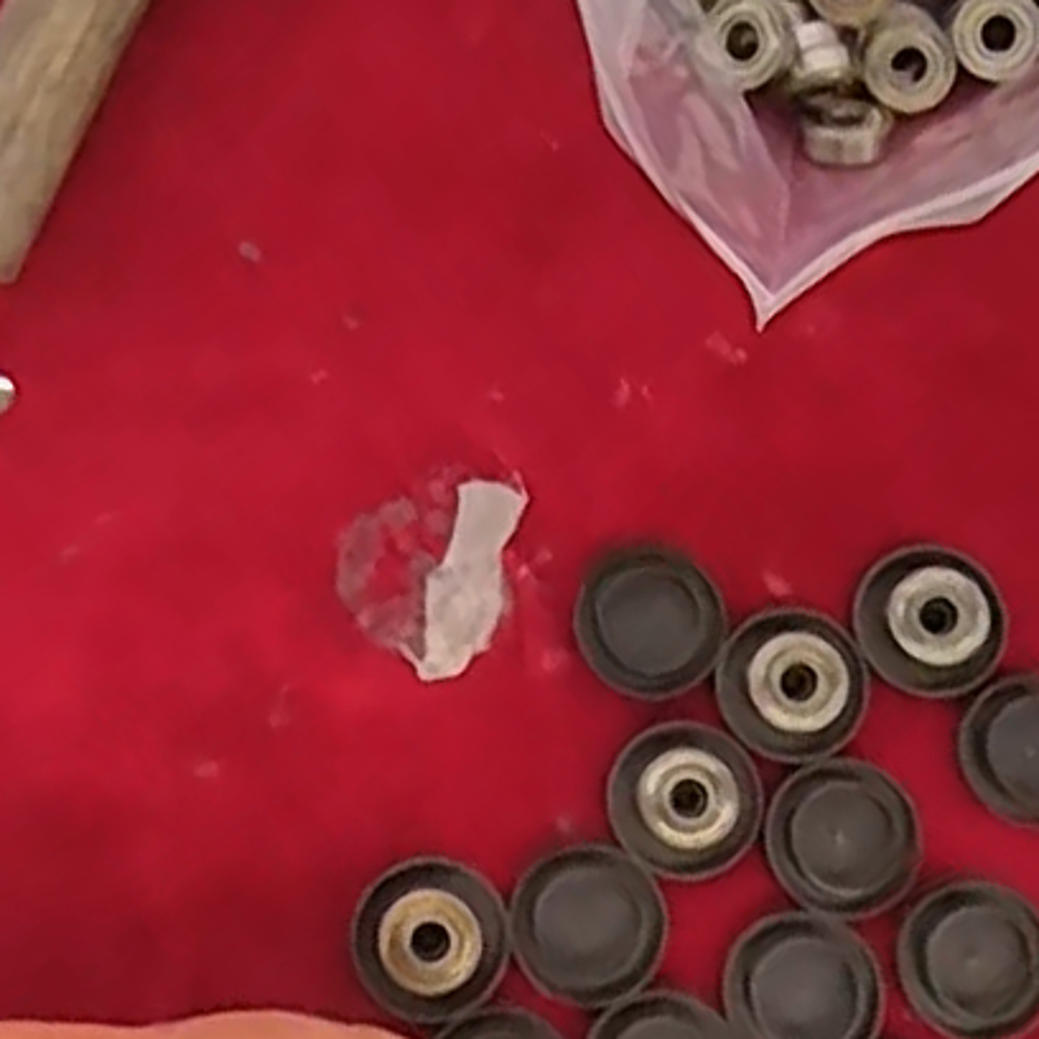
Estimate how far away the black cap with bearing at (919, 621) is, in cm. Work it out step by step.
Edges: (851, 621), (1007, 621)
Real span ≈ 3.5 cm
Span in the image = 1007 − 851 = 156 px
Focal length ≈ 1520 px
Depth = focal length × real span ÷ span in the image = 1520 × 3.5 ÷ 156 = 34.1 cm
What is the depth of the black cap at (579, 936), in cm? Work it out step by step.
Edges: (588, 843), (588, 1009)
Real span ≈ 3.6 cm
Span in the image = 1009 − 843 = 166 px
Depth = focal length × real span ÷ span in the image = 1520 × 3.6 ÷ 166 = 33.0 cm
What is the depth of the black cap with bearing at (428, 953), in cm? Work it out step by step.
Edges: (428, 857), (428, 1029)
Real span ≈ 3.6 cm
Span in the image = 1029 − 857 = 172 px
Depth = focal length × real span ÷ span in the image = 1520 × 3.6 ÷ 172 = 31.8 cm
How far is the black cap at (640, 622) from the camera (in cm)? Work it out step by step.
Edges: (649, 543), (649, 700)
Real span ≈ 3.5 cm
Span in the image = 700 − 543 = 157 px
Depth = focal length × real span ÷ span in the image = 1520 × 3.5 ÷ 157 = 33.9 cm
